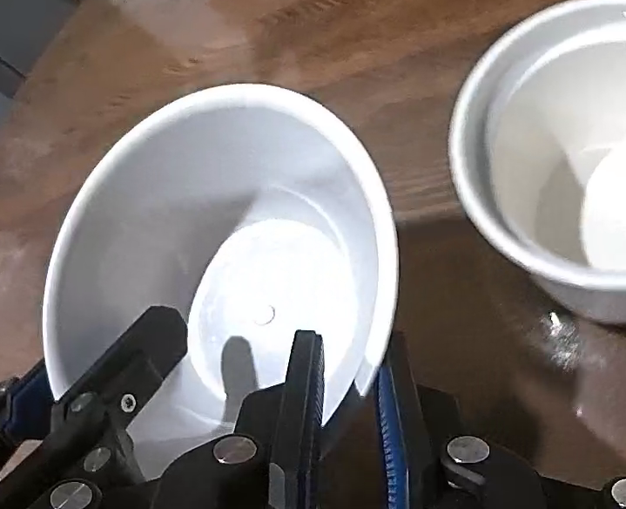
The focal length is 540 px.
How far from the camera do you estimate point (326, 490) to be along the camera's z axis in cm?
17.7

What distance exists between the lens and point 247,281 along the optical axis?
6.83 inches

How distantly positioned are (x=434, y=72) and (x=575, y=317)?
12.5cm

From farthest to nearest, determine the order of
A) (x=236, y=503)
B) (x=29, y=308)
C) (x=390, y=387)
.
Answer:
(x=29, y=308)
(x=390, y=387)
(x=236, y=503)

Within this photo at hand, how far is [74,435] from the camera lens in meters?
0.099

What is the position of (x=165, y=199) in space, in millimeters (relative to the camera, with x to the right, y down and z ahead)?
(-48, -18, 171)

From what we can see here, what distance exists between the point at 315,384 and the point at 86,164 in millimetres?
330

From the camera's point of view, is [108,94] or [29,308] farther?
[108,94]

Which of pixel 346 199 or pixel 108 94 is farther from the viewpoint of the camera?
pixel 108 94

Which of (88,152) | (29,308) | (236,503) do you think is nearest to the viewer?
(236,503)

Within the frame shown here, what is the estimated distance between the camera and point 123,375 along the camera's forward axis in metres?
0.135

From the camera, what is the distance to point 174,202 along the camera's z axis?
17.2cm

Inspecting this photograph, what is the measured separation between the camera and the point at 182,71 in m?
0.343

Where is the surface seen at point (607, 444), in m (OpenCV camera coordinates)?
(0.084, 0.057, 0.133)

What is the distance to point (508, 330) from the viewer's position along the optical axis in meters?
0.164

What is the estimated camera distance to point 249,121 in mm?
149

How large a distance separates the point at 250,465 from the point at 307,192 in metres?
0.097

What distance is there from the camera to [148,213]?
17.1 centimetres

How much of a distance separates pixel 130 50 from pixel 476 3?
0.303 metres

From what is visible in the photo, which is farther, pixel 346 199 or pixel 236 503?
pixel 346 199

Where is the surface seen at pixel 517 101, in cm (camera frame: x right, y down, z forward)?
(5.6, -4.1, 13.5)

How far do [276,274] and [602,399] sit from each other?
108mm

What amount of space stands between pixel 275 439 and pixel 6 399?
10.6cm
